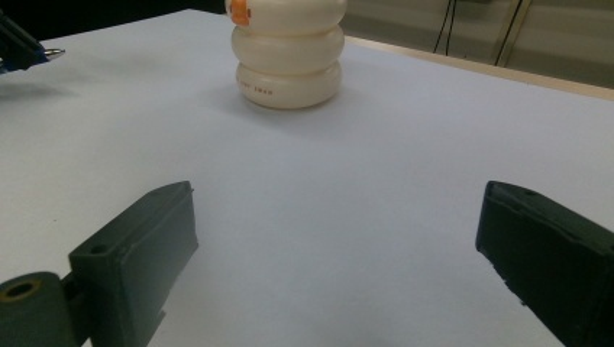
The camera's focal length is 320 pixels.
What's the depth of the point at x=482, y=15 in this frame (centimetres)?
125.0 centimetres from the camera.
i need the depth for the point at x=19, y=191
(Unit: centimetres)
20.4 centimetres, roughly.
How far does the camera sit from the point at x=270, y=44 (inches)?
About 9.9 inches.
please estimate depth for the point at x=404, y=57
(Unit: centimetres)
40.0 centimetres.
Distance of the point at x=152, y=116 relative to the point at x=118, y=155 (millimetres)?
It comes to 60 millimetres.
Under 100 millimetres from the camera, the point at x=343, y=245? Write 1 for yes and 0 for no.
0
